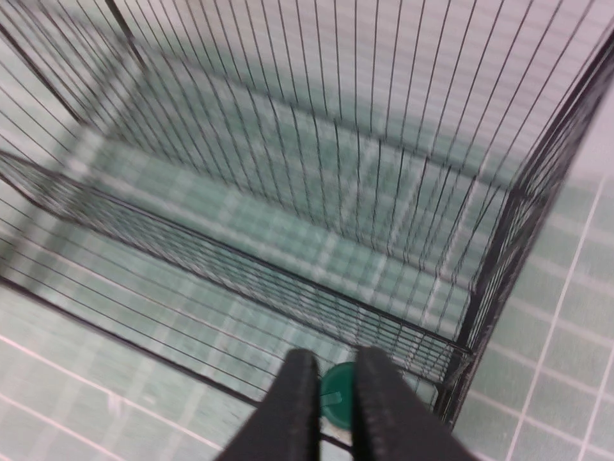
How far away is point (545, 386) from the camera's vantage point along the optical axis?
0.457 metres

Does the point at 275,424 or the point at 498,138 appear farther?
the point at 498,138

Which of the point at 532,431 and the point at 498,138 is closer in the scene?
the point at 532,431

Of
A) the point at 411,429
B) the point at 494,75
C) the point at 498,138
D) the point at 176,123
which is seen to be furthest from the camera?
the point at 176,123

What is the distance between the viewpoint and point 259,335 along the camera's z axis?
507 mm

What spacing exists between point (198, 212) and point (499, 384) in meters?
0.308

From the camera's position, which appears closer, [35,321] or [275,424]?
[275,424]

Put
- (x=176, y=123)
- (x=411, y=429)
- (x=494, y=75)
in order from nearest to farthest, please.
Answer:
1. (x=411, y=429)
2. (x=494, y=75)
3. (x=176, y=123)

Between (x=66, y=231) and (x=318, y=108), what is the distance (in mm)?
275

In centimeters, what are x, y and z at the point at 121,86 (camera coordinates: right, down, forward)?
(-19.7, -15.3, 62.7)

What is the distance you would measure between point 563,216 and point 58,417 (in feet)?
1.542

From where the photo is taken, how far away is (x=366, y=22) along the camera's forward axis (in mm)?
447

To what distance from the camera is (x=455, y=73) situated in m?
0.443

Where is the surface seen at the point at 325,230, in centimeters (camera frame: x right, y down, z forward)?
(1.7, 0.0, 53.3)

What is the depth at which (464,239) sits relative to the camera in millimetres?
506

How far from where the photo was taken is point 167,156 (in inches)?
23.00

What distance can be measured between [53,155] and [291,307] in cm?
30.0

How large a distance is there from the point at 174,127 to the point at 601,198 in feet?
1.337

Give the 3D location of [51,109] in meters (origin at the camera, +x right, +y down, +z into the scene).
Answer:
(-0.271, -0.129, 0.627)

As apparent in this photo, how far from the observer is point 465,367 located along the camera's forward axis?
1.080 ft

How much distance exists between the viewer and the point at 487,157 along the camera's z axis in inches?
20.84

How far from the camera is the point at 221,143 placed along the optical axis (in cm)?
58.4

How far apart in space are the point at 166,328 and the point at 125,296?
0.173 feet
